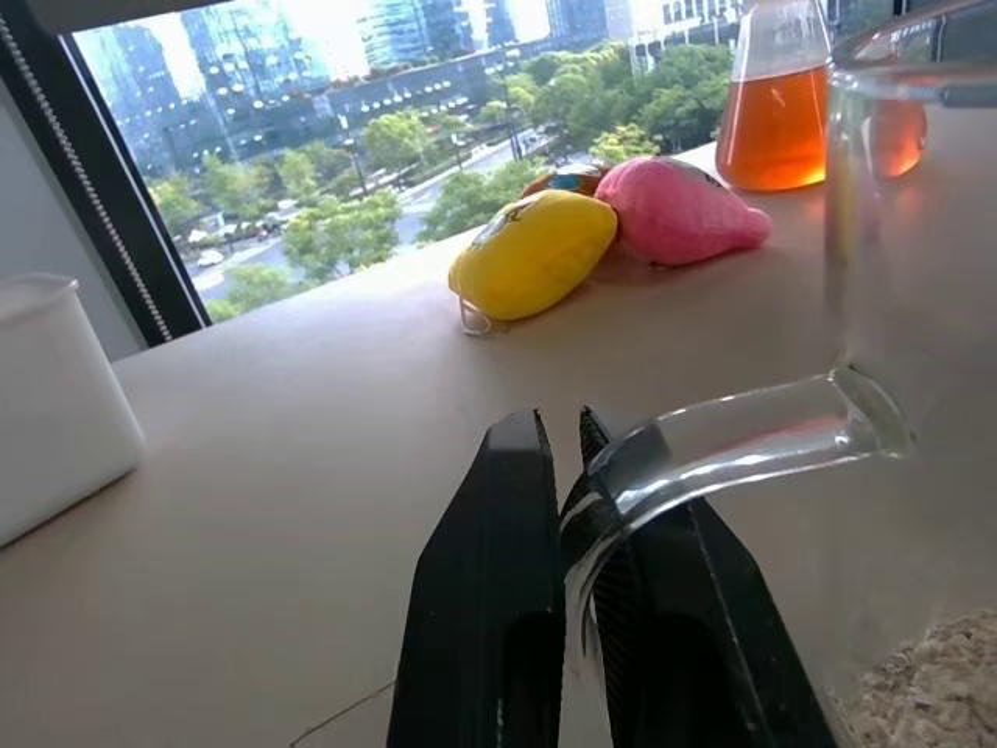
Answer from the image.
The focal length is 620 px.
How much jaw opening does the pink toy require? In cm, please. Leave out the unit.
5.6
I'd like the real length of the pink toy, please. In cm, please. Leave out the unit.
8.4
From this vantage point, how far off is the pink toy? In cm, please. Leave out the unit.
33.9
